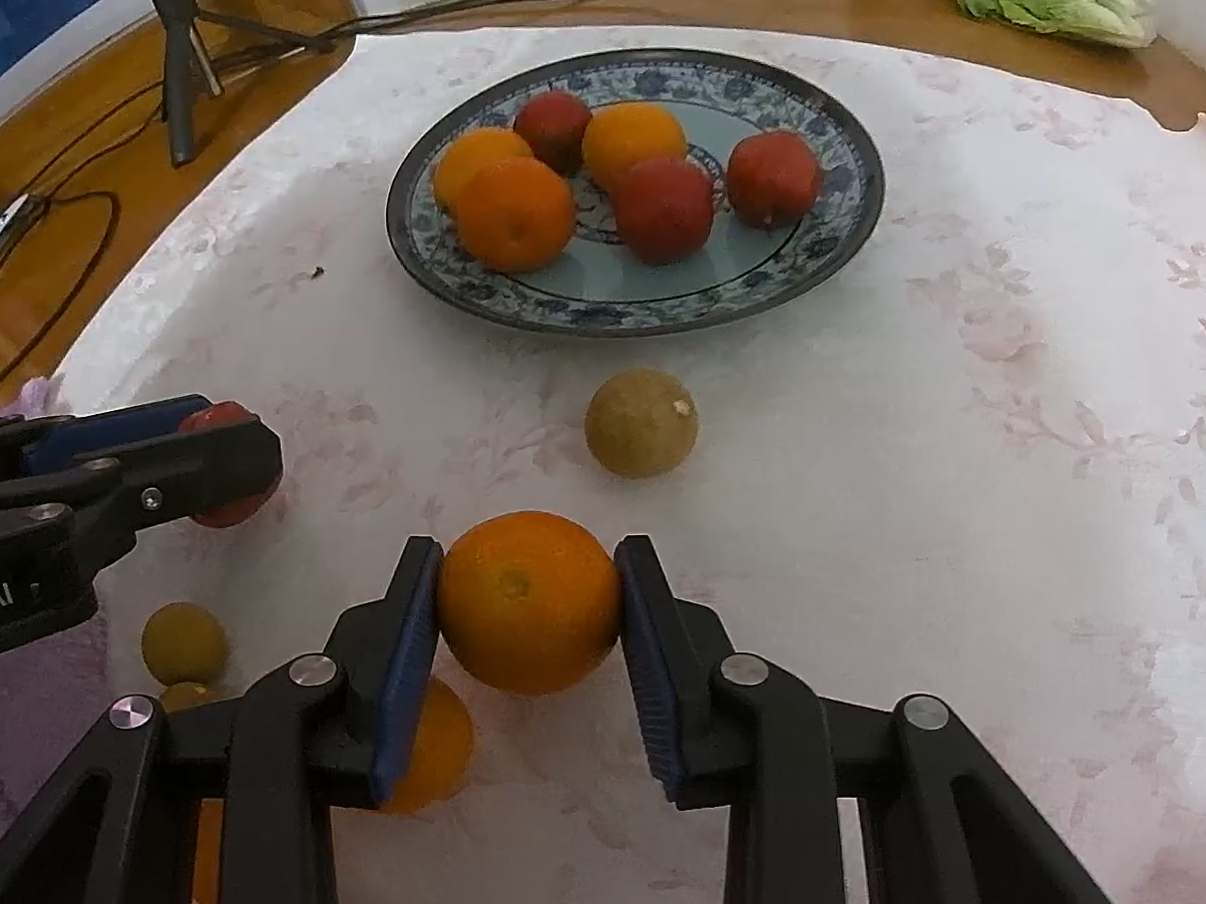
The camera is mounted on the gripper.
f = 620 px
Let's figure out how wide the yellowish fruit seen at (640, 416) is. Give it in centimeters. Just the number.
2.6

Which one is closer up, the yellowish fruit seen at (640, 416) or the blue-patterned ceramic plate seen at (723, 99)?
yellowish fruit

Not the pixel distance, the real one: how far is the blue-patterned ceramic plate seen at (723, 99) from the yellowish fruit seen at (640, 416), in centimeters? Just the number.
17.2

